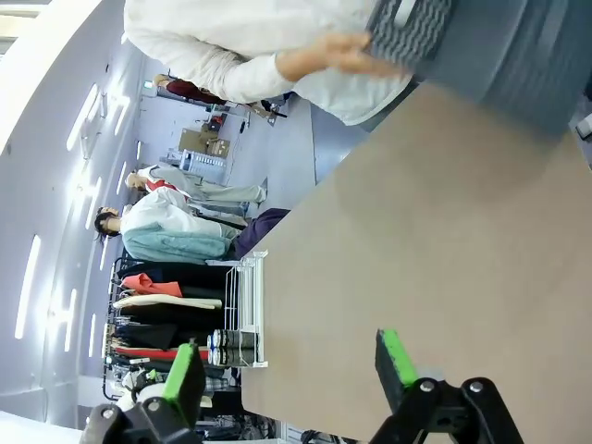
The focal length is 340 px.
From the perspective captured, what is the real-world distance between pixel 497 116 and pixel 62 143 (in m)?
4.351

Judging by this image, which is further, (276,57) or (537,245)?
(276,57)

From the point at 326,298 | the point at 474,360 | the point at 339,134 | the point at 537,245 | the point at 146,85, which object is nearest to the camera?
the point at 537,245

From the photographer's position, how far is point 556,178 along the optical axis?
11.90 inches

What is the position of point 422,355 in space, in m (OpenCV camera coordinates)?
(0.186, 0.188, 0.448)

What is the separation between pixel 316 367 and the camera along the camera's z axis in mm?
703

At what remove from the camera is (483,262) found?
1.269 feet

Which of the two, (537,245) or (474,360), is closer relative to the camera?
(537,245)

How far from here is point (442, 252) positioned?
454 mm

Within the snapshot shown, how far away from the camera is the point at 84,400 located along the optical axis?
3.442m

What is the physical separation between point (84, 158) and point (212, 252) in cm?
293.2

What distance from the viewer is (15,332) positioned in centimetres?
242.9

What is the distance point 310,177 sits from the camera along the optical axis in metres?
2.953

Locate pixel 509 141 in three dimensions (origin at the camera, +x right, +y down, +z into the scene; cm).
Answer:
(27.9, -11.4, 36.8)

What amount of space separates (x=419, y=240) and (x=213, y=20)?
0.575 m

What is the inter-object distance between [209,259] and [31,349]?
2.515 meters

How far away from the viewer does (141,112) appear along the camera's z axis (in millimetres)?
5359

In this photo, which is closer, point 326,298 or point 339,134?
point 326,298

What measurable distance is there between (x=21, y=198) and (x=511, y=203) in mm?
3832

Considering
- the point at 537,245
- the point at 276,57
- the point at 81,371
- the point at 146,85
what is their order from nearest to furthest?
1. the point at 537,245
2. the point at 276,57
3. the point at 81,371
4. the point at 146,85

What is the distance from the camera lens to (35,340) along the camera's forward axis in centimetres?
276.5

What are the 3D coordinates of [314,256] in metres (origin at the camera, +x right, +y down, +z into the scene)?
(0.042, 0.067, 0.802)

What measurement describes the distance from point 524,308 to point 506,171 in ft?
0.571
